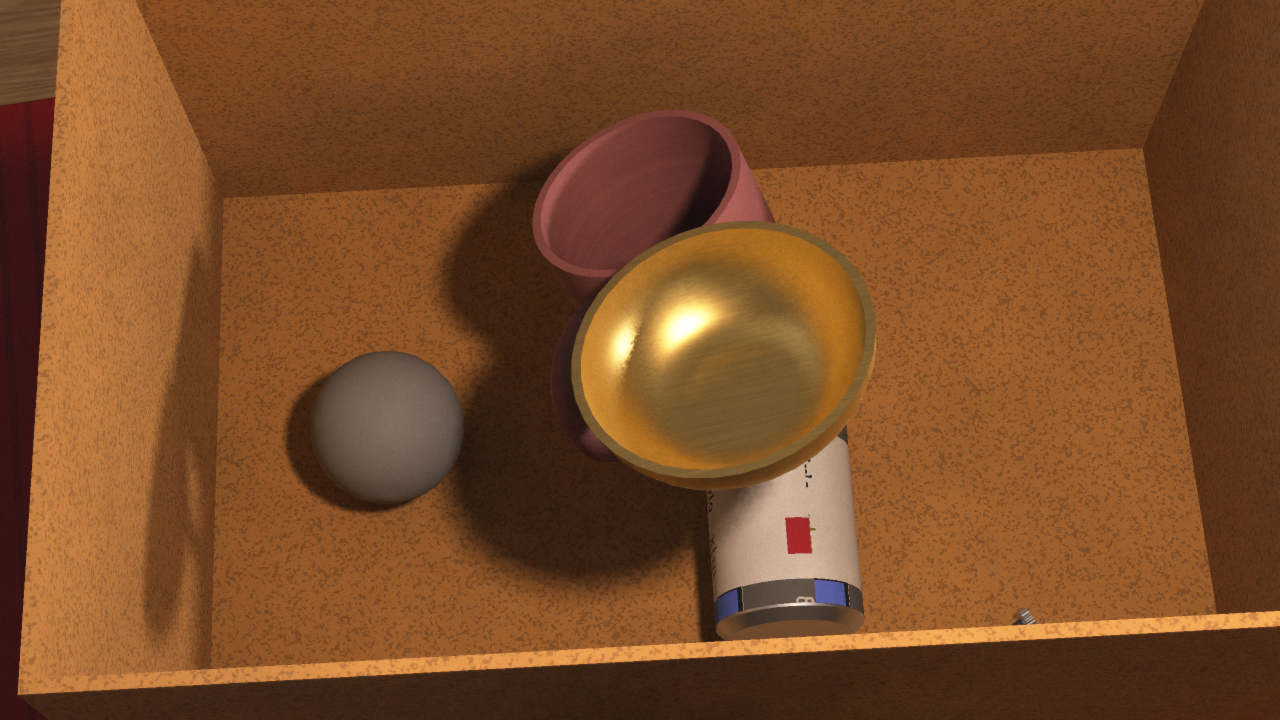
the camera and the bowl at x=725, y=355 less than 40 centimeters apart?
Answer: No
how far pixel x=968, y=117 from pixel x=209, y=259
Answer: 30.0 centimeters
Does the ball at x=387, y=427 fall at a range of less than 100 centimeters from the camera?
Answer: Yes
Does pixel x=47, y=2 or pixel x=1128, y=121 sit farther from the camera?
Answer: Pixel x=47, y=2
